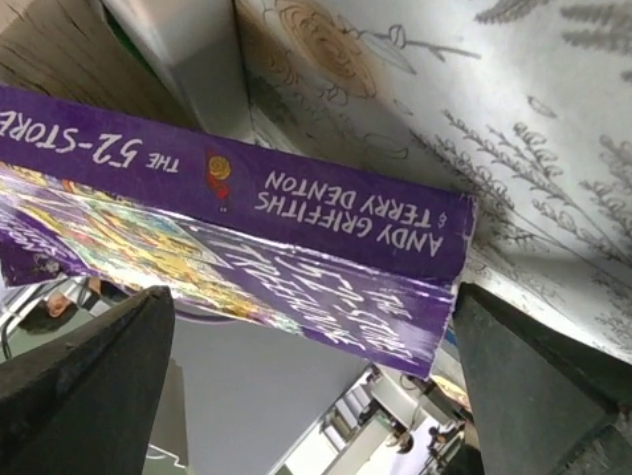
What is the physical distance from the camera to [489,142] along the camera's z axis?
0.306ft

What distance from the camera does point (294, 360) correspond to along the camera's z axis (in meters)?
2.499

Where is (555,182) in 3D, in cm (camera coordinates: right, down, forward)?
(3.7, -0.9, 8.8)

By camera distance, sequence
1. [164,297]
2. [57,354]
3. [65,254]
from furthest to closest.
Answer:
[65,254], [164,297], [57,354]

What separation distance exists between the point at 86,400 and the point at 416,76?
0.075 m

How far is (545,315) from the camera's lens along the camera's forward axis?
0.152m

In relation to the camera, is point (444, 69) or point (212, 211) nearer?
point (444, 69)

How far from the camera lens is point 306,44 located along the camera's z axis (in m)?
0.120

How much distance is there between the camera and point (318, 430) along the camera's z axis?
2357 millimetres

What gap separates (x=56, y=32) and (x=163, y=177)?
2.55 inches

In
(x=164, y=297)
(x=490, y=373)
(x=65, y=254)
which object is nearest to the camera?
(x=490, y=373)

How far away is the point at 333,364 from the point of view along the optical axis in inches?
96.97

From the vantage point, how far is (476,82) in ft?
0.268

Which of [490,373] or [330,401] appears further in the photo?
[330,401]

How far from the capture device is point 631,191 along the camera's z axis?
75 millimetres

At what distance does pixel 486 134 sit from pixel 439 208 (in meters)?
0.026

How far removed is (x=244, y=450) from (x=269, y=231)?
248.9 centimetres

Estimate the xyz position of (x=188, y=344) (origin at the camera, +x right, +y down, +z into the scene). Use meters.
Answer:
(-0.580, 0.484, 2.623)

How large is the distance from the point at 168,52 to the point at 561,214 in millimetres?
92

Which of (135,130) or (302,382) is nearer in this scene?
(135,130)

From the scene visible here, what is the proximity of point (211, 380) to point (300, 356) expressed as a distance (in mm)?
412

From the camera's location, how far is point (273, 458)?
2.388 m

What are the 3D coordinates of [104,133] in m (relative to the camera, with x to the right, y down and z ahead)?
(-0.050, -0.025, 0.135)
